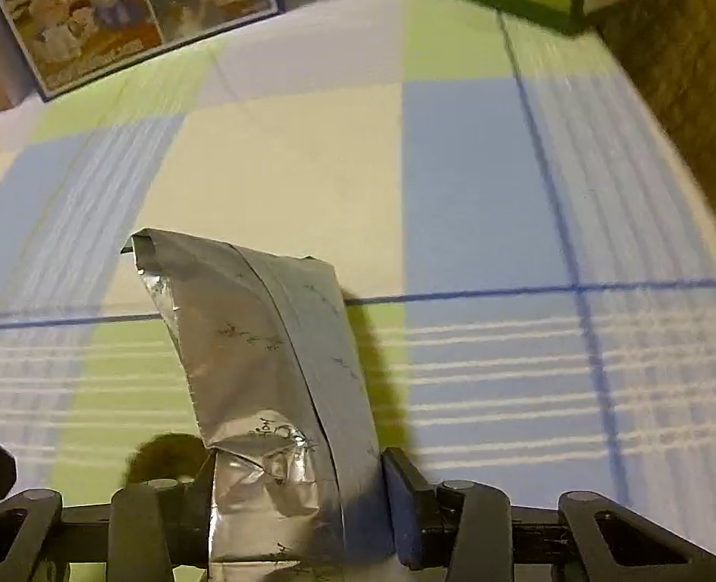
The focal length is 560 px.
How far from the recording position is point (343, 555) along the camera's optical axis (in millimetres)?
105

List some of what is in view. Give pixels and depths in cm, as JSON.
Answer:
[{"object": "crumpled silver foil bag", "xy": [268, 353], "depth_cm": 12.4}]

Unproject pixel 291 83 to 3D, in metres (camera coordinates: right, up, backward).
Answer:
(-0.043, 0.139, -0.360)

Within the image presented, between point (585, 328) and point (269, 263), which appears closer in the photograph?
point (269, 263)

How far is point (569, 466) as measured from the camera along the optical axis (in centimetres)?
18.2

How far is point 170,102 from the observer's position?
1.220 ft

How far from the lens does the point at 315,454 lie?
112 millimetres

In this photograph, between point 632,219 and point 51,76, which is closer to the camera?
point 632,219

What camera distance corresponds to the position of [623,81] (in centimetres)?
32.4

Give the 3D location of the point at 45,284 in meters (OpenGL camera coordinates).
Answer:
(-0.169, 0.005, -0.274)

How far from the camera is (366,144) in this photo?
1.011ft

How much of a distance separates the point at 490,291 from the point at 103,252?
199 mm

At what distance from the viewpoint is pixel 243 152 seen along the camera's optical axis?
12.55 inches

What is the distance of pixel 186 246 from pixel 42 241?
0.216m

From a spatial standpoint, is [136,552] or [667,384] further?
[667,384]

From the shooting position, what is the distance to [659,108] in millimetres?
550

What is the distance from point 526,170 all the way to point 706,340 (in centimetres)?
12.5

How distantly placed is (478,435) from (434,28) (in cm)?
31.4
